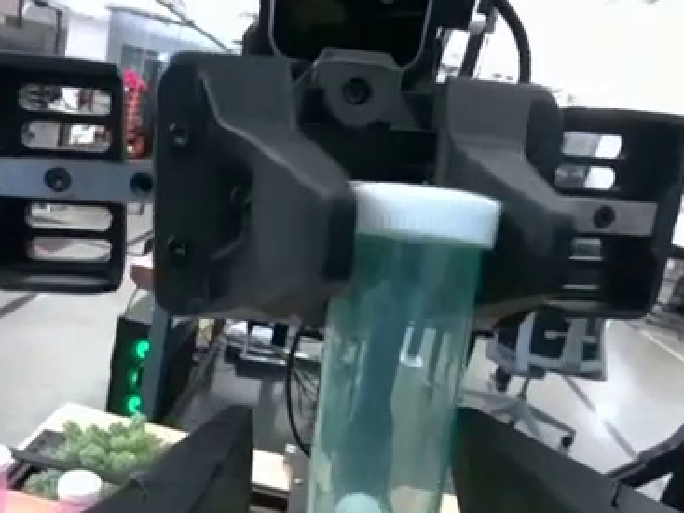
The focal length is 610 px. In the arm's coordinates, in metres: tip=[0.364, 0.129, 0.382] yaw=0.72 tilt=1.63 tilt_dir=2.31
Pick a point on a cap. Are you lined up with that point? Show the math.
Cap: at (427, 215)
Going straight down, the gripper lands at: (363, 436)
Offset right in the picture ≈ 0.000 m
Offset up in the picture ≈ -0.003 m
Picture right, in the arm's axes = (cos(yaw), sin(yaw)) = (cos(0.72), sin(0.72)) = (0.752, 0.659)
Picture up, in the arm's axes = (-sin(yaw), cos(yaw)) = (-0.659, 0.752)
Move = offset right × picture right + offset up × picture up = 0.000 × (0.752, 0.659) + (-0.003) × (-0.659, 0.752) = (0.002, -0.002) m
Goal = tip + move = (0.364, 0.129) + (0.002, -0.002) = (0.366, 0.127) m
Length of the move = √(0.002² + (-0.002)²) = 0.003 m
Lined up (within 0.02 m)? 0.003 < 0.02, so yes
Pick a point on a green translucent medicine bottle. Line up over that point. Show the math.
Green translucent medicine bottle: at (388, 390)
Going straight down, the gripper lands at: (363, 436)
Offset right in the picture ≈ 0.000 m
Offset up in the picture ≈ -0.007 m (measured parallel to the ground, though from here the point appears above the landing spot)
Picture right, in the arm's axes = (cos(yaw), sin(yaw)) = (cos(0.72), sin(0.72)) = (0.752, 0.659)
Picture up, in the arm's axes = (-sin(yaw), cos(yaw)) = (-0.659, 0.752)
Move = offset right × picture right + offset up × picture up = 0.000 × (0.752, 0.659) + (-0.007) × (-0.659, 0.752) = (0.005, -0.005) m
Goal = tip + move = (0.364, 0.129) + (0.005, -0.005) = (0.369, 0.124) m
Length of the move = √(0.005² + (-0.005)²) = 0.007 m
Already lined up (within 0.02 m)? 0.007 < 0.02, so yes
